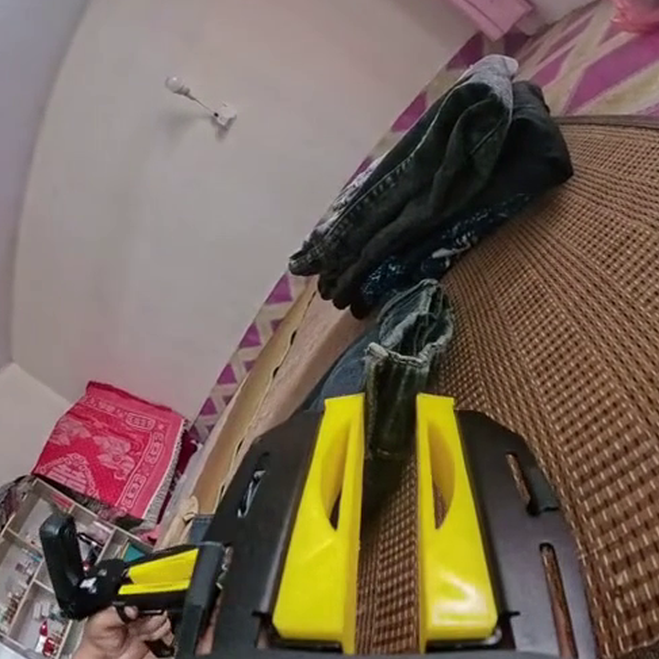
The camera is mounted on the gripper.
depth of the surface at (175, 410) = 10.1 feet
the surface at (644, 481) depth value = 0.4 feet
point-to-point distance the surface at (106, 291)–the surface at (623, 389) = 9.7 feet
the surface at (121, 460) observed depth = 8.7 feet
